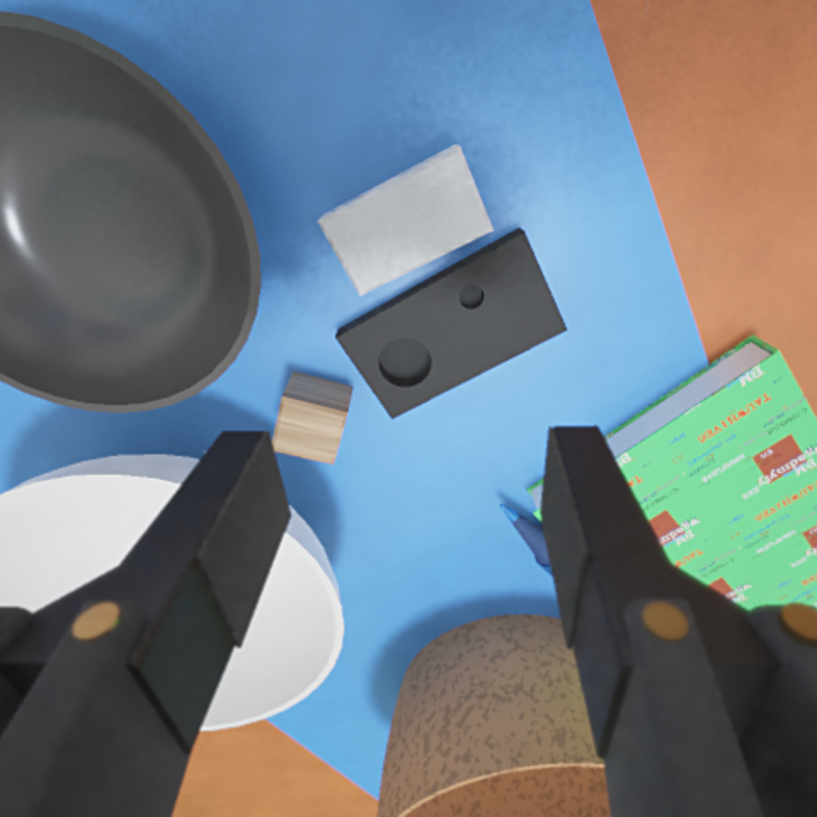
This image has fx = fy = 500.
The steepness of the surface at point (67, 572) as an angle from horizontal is 47 deg.
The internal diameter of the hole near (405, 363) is 0.021 metres.
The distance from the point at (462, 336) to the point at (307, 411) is 0.066 metres.
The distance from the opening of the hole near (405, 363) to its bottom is 0.008 metres.
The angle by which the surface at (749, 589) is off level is 0 deg.
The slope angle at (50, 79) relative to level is 49 deg.
